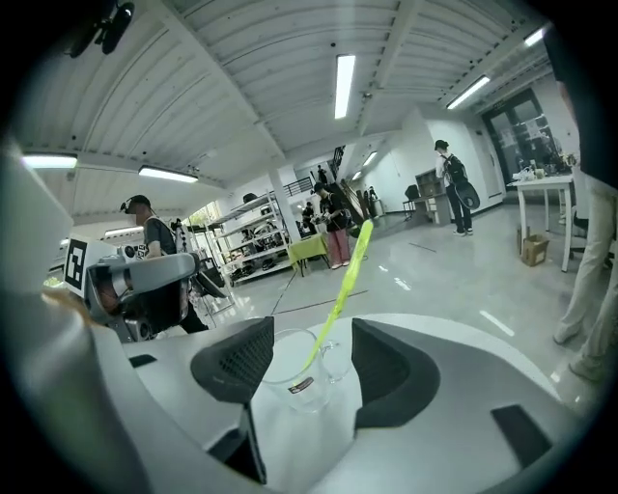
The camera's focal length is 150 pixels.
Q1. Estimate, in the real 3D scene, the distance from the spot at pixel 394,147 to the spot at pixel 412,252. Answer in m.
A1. 3.40 metres

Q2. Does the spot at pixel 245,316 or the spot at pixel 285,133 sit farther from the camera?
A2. The spot at pixel 285,133

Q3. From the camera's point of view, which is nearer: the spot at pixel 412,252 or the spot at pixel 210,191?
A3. The spot at pixel 412,252

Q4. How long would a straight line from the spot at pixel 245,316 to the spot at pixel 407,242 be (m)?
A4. 3.26 metres

